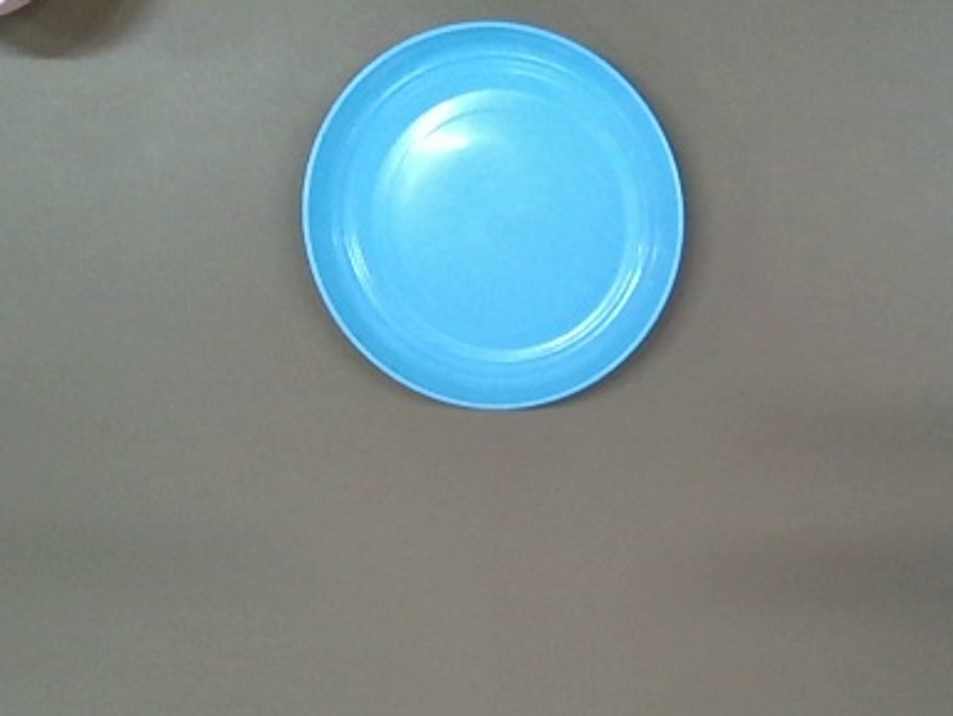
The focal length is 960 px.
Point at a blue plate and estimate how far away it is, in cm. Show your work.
Pixel: (496, 221)
Opposite edges: (492, 23), (492, 407)
Span in pixels = 407 - 23 = 384 px
Physical span ≈ 20.0 cm
Depth = focal length × physical span / span in pixels = 960 × 20.0 / 384 = 50.0 cm
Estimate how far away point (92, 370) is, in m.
0.541
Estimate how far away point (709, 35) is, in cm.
50.5
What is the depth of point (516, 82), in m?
0.502
